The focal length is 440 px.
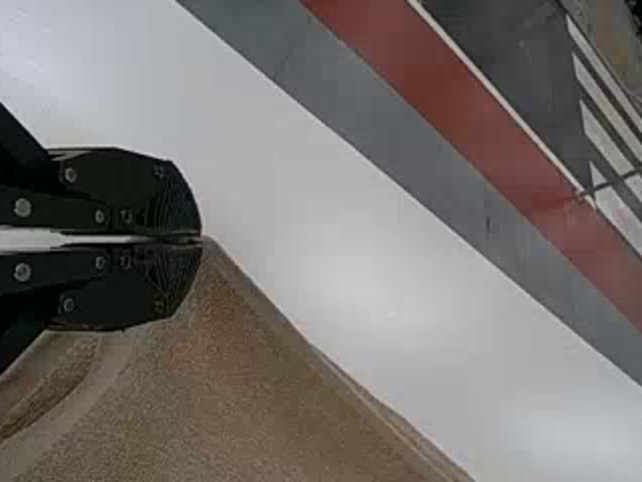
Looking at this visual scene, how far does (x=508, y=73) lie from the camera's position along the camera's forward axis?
3.131m

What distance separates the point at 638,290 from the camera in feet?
10.744

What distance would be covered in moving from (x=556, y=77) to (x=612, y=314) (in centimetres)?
236.6

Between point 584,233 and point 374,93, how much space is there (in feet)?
6.656

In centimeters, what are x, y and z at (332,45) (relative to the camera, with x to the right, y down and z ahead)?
(4.9, -84.3, 186.2)

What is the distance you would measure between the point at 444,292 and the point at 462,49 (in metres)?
2.788

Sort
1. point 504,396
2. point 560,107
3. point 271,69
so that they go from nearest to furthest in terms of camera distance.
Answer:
point 504,396, point 271,69, point 560,107

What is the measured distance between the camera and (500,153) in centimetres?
255.2

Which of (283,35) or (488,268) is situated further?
(283,35)

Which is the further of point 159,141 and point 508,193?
point 508,193

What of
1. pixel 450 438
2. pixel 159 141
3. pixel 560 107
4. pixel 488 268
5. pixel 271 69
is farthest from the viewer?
pixel 560 107

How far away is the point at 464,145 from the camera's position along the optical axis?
90.28 inches

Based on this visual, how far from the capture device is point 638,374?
8.804 feet

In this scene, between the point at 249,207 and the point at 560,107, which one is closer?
the point at 249,207

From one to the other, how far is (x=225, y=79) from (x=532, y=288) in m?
2.231

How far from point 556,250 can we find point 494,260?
771mm

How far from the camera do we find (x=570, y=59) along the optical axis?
4578 millimetres

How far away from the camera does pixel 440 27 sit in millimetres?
2671

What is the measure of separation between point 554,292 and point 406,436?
238.8 cm

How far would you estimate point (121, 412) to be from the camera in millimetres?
202

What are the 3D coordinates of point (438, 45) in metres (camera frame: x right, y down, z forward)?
(0.703, -1.171, 2.546)

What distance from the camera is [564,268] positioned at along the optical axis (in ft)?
8.339

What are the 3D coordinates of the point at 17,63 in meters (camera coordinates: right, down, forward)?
(-0.172, -0.101, 0.255)
